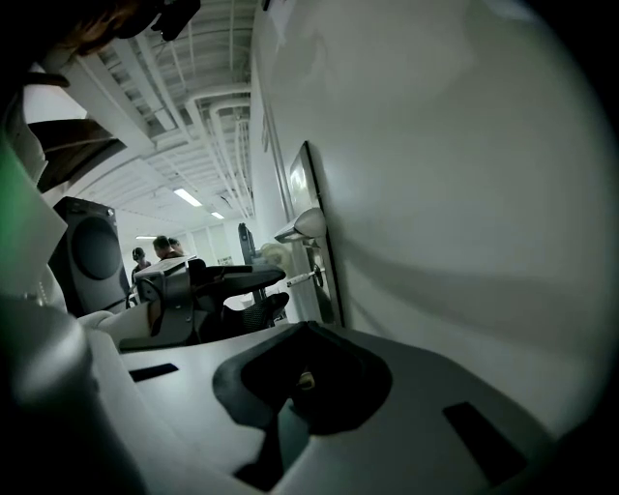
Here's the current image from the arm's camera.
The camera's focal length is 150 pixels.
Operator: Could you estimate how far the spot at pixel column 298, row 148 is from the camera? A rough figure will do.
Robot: 213 millimeters
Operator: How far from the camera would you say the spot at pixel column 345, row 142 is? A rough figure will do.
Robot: 120 millimeters
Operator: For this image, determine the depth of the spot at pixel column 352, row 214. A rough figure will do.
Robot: 145 millimeters
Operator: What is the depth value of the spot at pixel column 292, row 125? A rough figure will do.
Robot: 207 millimeters
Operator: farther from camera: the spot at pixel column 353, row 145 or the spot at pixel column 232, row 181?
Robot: the spot at pixel column 232, row 181
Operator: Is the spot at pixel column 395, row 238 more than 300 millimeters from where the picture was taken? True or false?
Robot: false
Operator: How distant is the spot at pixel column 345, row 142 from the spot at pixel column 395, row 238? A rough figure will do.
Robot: 101 millimeters
